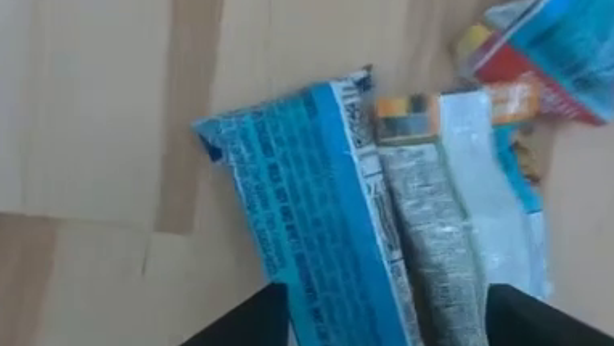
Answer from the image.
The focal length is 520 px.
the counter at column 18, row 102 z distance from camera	11.7 centimetres.
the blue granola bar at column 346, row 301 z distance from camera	10.8 centimetres.
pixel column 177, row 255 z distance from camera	12.2 centimetres.
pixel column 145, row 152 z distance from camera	12.1 centimetres.
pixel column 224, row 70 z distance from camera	12.4 centimetres.
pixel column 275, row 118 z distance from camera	10.8 centimetres.
